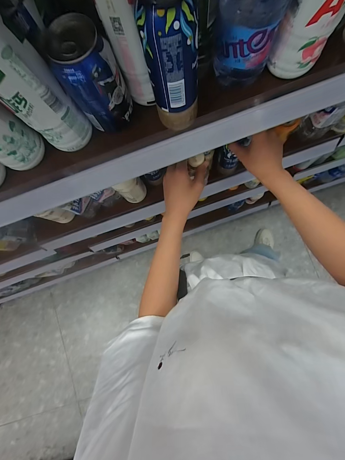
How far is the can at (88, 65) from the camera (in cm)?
24.6
